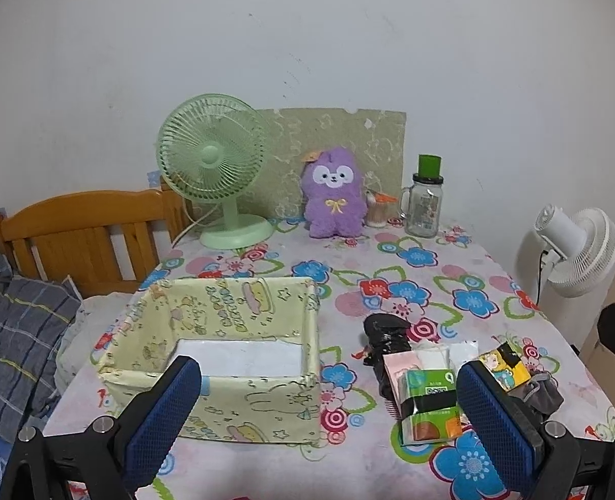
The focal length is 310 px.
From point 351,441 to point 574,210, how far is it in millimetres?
1080

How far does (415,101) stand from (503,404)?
0.785 metres

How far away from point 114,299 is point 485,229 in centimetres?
103.1

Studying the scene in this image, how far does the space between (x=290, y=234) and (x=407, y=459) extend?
0.556 m

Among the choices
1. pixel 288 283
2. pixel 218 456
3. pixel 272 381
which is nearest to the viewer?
pixel 272 381

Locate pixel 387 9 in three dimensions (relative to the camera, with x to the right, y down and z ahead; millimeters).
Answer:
(185, -604, 591)

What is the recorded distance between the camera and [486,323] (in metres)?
0.402

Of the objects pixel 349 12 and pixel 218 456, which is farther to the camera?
pixel 349 12

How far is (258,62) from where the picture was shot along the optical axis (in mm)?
661

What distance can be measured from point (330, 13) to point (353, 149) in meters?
0.365

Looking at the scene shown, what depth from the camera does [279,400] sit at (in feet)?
0.736

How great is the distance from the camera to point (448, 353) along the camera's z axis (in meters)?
0.323

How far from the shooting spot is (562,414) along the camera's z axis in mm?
233

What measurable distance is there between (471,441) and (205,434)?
26.1 cm

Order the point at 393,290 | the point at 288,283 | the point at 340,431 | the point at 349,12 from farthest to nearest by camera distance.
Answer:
the point at 349,12, the point at 393,290, the point at 288,283, the point at 340,431

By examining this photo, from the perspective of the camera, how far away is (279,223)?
79.1cm

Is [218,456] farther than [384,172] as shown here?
No

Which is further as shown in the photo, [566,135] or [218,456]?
[566,135]

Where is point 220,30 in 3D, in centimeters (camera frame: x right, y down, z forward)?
(-22.3, -54.8, 61.8)

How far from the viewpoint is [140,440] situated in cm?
6.2

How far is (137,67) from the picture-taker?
0.644m

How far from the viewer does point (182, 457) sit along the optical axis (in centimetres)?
23.5

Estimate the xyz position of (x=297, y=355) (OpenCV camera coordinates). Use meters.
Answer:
(-0.013, 0.124, 0.356)
